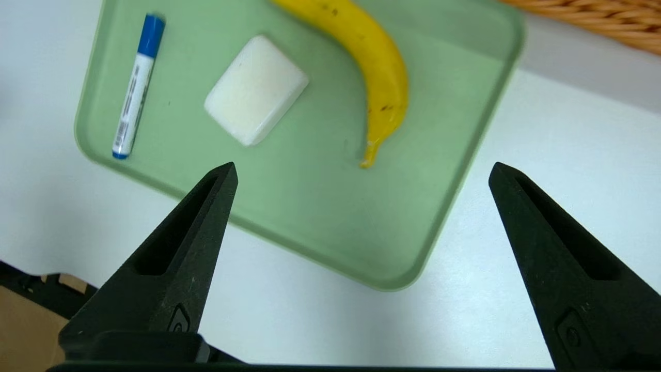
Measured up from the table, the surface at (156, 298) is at 25.4 centimetres.
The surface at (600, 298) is 23.8 centimetres above the table.
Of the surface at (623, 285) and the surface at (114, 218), the surface at (114, 218) is lower.
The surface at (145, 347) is 26.5 centimetres above the table.
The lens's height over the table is 31.1 centimetres.
